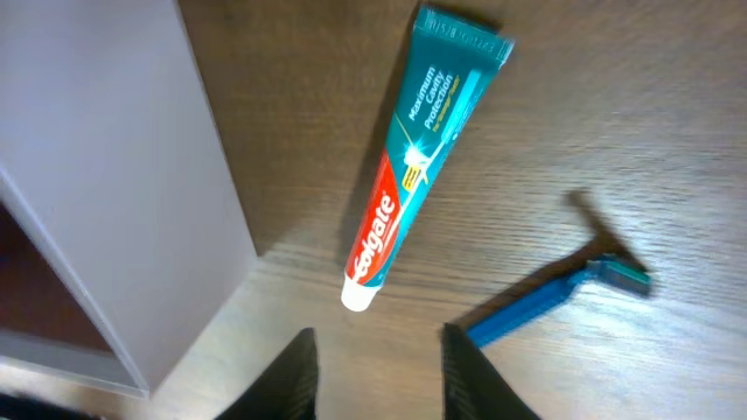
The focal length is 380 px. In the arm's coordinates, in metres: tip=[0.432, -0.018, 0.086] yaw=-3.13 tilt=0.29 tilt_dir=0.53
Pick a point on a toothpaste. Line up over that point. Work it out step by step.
Toothpaste: pixel (414, 175)
Going straight down, the gripper lands at: (420, 189)
Offset right in the picture ~ -0.003 m
Offset up in the picture ~ 0.006 m
Picture right, in the arm's axes = (cos(yaw), sin(yaw)) = (cos(-3.13), sin(-3.13)) = (-1.000, -0.012)
Picture up, in the arm's axes = (-sin(yaw), cos(yaw)) = (0.012, -1.000)
Move = offset right * picture right + offset up * picture up = -0.003 * (-1.000, -0.012) + 0.006 * (0.012, -1.000) = (0.003, -0.006) m
Goal = tip + move = (0.432, -0.018) + (0.003, -0.006) = (0.435, -0.024) m
Length of the move = sqrt(0.003**2 + (-0.006)**2) = 0.007 m
Already lined up (within 0.02 m)? 0.007 < 0.02, so yes
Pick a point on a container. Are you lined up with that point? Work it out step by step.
Container: pixel (118, 175)
Going straight down, the gripper lands at: (420, 189)
Offset right in the picture ~ -0.104 m
Offset up in the picture ~ 0.017 m
Picture right, in the arm's axes = (cos(yaw), sin(yaw)) = (cos(-3.13), sin(-3.13)) = (-1.000, -0.012)
Picture up, in the arm's axes = (-sin(yaw), cos(yaw)) = (0.012, -1.000)
Move = offset right * picture right + offset up * picture up = -0.104 * (-1.000, -0.012) + 0.017 * (0.012, -1.000) = (0.104, -0.016) m
Goal = tip + move = (0.432, -0.018) + (0.104, -0.016) = (0.536, -0.034) m
Length of the move = sqrt(0.104**2 + (-0.016)**2) = 0.105 m
Lined up (within 0.02 m)? 0.105 >= 0.02, so no
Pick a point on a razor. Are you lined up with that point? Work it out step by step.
Razor: pixel (549, 296)
Going straight down, the gripper lands at: (420, 189)
Offset right in the picture ~ 0.064 m
Offset up in the picture ~ -0.054 m
Picture right, in the arm's axes = (cos(yaw), sin(yaw)) = (cos(-3.13), sin(-3.13)) = (-1.000, -0.012)
Picture up, in the arm's axes = (-sin(yaw), cos(yaw)) = (0.012, -1.000)
Move = offset right * picture right + offset up * picture up = 0.064 * (-1.000, -0.012) + (-0.054) * (0.012, -1.000) = (-0.065, 0.053) m
Goal = tip + move = (0.432, -0.018) + (-0.065, 0.053) = (0.367, 0.035) m
Length of the move = sqrt((-0.065)**2 + 0.053**2) = 0.084 m
Lined up (within 0.02 m)? 0.084 >= 0.02, so no
